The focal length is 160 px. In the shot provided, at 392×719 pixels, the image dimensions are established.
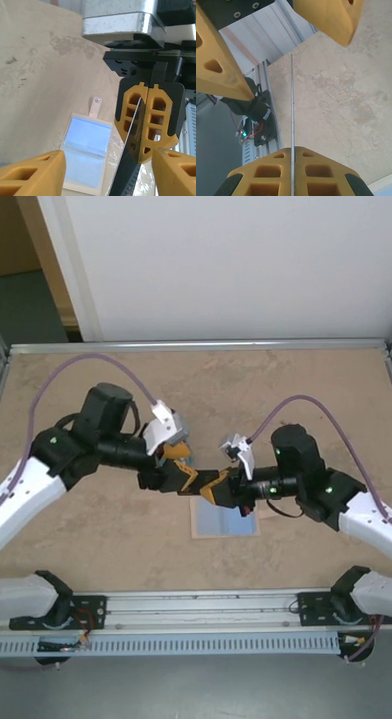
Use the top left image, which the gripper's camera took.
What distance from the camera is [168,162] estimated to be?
0.069m

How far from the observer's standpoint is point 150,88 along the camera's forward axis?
0.125 meters

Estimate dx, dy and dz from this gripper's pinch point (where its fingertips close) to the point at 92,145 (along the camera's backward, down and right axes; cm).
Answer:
(-26.5, 7.2, -1.7)

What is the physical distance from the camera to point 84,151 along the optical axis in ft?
1.144

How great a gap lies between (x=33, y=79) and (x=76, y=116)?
0.157 m

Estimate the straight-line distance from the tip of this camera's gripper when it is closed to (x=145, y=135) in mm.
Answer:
46

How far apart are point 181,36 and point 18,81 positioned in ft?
1.330

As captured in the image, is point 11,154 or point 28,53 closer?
point 11,154

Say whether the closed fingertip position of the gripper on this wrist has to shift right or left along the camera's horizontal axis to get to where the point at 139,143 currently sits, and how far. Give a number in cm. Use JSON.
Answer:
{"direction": "right", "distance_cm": 2.8}

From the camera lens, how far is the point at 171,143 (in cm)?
11.7

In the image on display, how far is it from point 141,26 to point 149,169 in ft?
1.174

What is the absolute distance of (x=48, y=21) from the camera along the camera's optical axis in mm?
564

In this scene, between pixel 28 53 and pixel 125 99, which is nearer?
pixel 125 99

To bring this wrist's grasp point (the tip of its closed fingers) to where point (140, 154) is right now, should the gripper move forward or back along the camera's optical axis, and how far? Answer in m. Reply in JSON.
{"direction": "forward", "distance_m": 0.034}

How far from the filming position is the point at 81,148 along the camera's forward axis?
351 millimetres

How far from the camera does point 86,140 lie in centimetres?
36.1

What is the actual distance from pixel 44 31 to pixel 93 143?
0.405 metres

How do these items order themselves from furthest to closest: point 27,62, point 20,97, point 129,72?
1. point 27,62
2. point 20,97
3. point 129,72

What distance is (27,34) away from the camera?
1.683 ft

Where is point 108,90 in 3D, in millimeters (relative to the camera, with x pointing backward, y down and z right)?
(-451, -20, 31)

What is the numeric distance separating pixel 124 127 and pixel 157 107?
3.2 cm

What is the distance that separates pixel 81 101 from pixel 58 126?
8.7 cm

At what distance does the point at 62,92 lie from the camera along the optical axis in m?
0.423

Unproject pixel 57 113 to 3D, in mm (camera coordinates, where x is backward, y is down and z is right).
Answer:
(-391, 36, -98)

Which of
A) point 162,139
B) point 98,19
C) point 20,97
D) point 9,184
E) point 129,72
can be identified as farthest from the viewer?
point 20,97

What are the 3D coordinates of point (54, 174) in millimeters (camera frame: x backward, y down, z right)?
(-76, 36, -21)

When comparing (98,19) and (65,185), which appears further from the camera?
(65,185)
